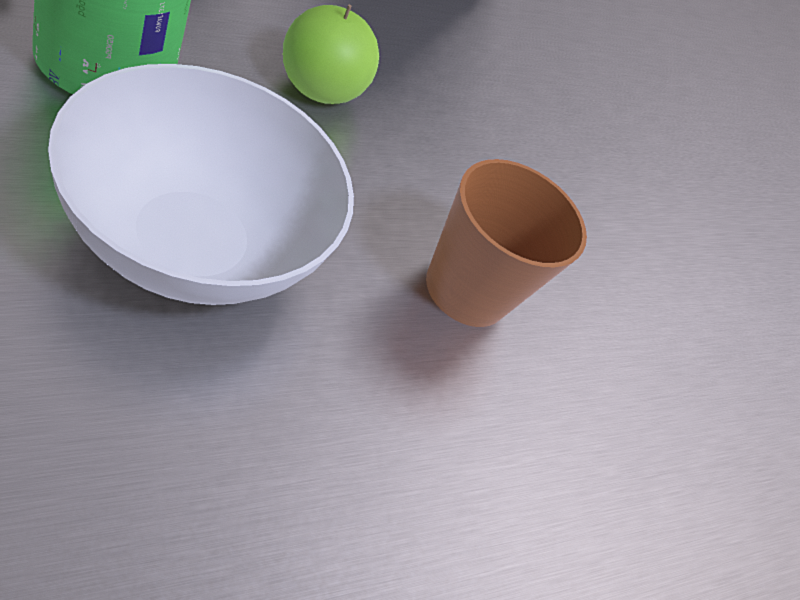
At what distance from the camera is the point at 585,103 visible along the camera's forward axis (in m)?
0.73

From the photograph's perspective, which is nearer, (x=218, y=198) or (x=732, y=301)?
(x=218, y=198)

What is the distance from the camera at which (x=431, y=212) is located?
0.57 m

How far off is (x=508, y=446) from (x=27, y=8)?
1.389 ft

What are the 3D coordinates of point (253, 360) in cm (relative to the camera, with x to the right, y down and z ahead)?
(-8.0, 3.3, 43.9)

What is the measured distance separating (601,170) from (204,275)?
14.62 inches

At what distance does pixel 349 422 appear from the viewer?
0.44 meters

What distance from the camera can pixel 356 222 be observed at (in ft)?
1.75

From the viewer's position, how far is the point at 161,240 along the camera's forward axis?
0.46m

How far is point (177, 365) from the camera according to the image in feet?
1.38

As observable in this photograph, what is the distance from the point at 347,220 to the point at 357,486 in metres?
0.14

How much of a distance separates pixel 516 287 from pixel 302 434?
0.15 m

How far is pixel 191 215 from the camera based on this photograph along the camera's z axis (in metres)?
0.48

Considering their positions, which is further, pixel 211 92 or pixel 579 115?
pixel 579 115

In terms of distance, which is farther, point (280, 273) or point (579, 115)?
point (579, 115)

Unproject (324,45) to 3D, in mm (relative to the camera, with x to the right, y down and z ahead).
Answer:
(-51, -172, 543)

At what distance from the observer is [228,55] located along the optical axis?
1.916ft
